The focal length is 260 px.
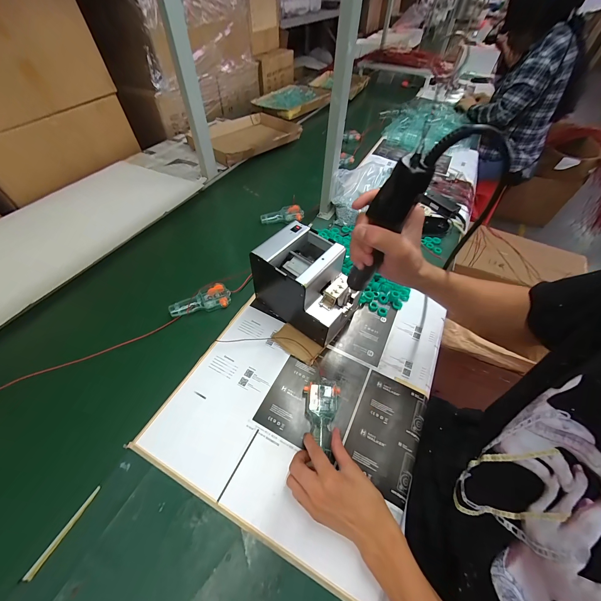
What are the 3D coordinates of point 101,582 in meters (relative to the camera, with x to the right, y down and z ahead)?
(-0.241, 0.341, 0.319)

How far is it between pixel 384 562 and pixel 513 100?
1.757m

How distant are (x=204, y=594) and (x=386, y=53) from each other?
2.613 metres

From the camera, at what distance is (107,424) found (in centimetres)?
72.0

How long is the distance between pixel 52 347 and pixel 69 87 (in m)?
0.839

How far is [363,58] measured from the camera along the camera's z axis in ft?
5.551

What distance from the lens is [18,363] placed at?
63.2 cm

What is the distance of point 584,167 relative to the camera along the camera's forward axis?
169.3cm

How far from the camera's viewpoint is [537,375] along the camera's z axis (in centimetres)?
35.5

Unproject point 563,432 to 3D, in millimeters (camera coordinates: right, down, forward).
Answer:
(266, 134, 267)

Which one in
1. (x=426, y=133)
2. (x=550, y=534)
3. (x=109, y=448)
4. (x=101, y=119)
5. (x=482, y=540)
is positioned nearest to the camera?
(x=550, y=534)

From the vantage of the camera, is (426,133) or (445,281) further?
(426,133)

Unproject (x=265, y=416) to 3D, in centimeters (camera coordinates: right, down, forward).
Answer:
(-5.8, 19.5, 44.1)

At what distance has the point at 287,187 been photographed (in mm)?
1060

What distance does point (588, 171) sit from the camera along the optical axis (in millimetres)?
1717

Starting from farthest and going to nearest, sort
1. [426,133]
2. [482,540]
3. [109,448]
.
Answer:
1. [426,133]
2. [109,448]
3. [482,540]

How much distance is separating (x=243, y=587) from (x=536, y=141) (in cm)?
201.4

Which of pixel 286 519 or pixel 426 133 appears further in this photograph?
pixel 426 133

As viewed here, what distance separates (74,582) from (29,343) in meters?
0.570

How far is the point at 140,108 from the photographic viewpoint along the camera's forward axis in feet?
3.481

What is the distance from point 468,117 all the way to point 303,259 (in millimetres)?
1477

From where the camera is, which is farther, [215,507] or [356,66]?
[356,66]

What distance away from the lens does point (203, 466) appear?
15.52 inches
